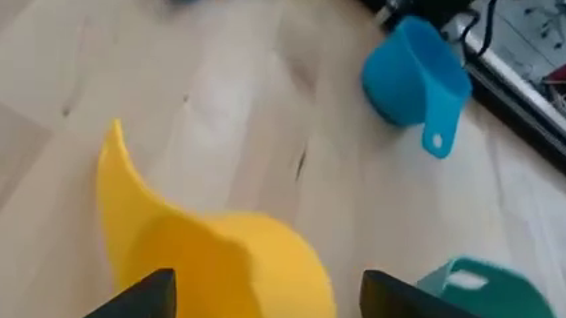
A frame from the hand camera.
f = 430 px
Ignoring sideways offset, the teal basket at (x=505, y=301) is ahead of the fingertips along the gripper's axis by 14 cm.
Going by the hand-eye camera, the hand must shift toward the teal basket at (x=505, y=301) down.
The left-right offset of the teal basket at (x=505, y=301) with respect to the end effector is 16 cm to the right.
